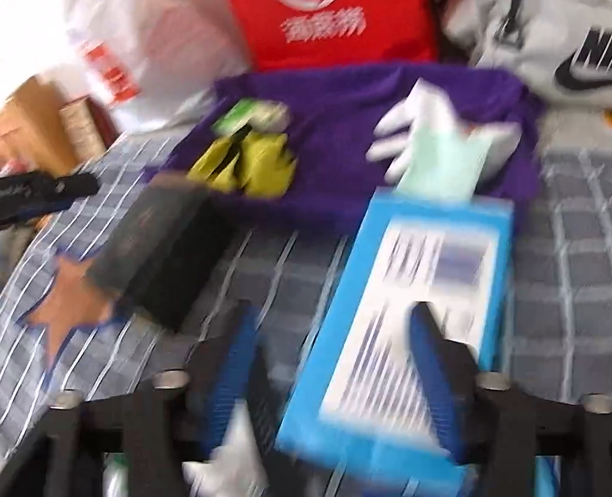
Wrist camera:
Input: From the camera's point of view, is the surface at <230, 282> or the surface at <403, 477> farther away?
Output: the surface at <230, 282>
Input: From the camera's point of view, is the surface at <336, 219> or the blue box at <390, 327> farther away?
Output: the surface at <336, 219>
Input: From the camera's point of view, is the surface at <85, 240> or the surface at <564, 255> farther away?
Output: the surface at <85, 240>
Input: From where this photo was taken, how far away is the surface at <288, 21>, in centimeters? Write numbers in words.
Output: thirty-six centimetres
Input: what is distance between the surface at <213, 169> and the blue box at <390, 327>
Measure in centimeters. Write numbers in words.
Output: twenty-six centimetres
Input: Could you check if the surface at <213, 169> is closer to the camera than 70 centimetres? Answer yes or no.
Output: yes
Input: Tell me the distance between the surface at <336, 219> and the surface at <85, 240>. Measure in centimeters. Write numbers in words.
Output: thirty-two centimetres
